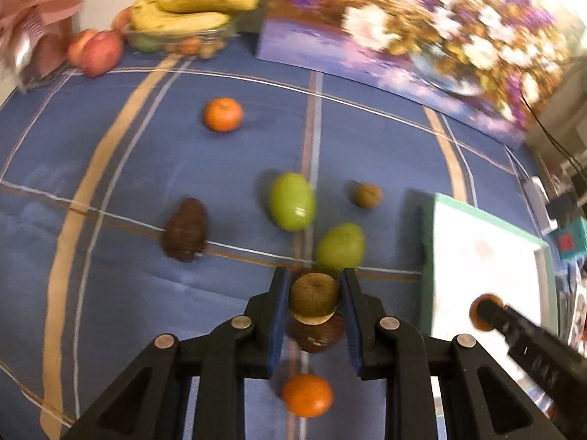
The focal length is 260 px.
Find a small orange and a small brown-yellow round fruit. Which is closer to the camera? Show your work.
Small orange: pixel (306, 393), depth ≈ 14.4 cm
Small brown-yellow round fruit: pixel (368, 194), depth ≈ 24.6 cm
Depths: 14.4 < 24.6
Closer: small orange
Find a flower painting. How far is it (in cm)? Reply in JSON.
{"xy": [389, 3], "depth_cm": 26.8}
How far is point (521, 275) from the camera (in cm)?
28.2
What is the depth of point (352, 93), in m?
0.351
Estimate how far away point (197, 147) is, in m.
0.241
